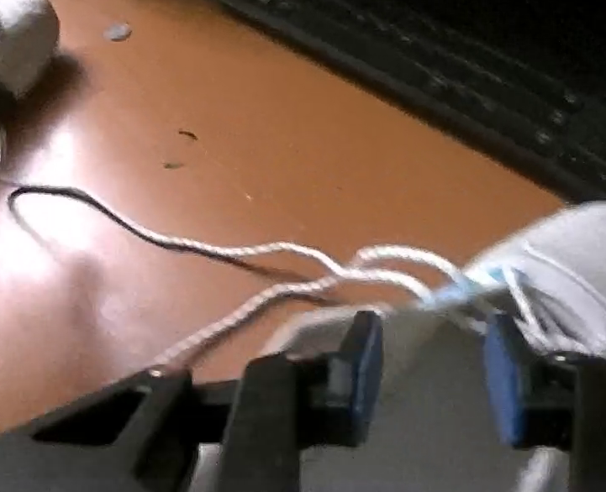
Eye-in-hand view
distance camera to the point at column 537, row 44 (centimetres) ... 36.2
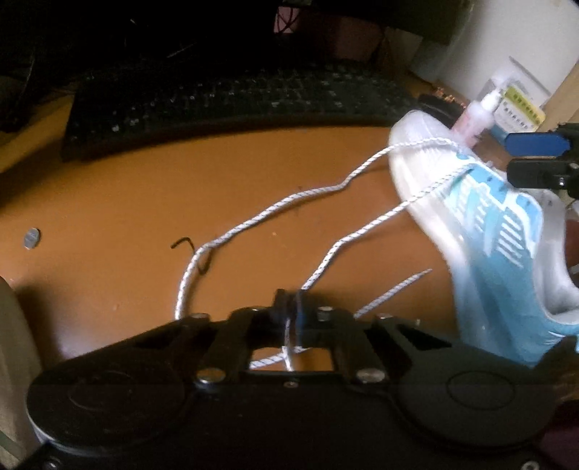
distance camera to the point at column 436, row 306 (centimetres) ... 18.9
